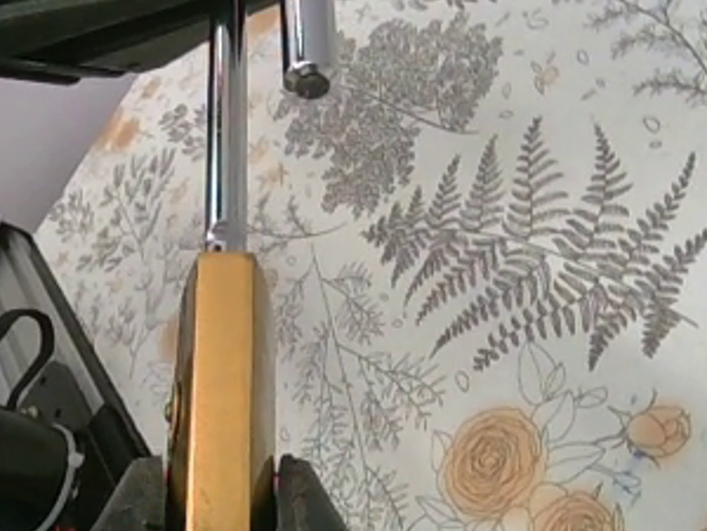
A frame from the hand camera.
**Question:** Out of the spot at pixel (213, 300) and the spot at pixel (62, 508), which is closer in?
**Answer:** The spot at pixel (213, 300)

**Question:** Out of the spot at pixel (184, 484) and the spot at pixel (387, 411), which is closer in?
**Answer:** The spot at pixel (184, 484)

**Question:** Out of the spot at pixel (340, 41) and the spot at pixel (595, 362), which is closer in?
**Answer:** The spot at pixel (595, 362)

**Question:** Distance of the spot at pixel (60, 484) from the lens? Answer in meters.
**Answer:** Around 0.455 m

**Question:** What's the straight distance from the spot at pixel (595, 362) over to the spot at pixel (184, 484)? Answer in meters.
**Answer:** Around 0.215 m

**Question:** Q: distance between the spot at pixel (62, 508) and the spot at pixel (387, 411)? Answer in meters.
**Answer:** Around 0.202 m

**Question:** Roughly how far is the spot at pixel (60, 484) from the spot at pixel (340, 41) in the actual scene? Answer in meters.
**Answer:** Around 0.274 m

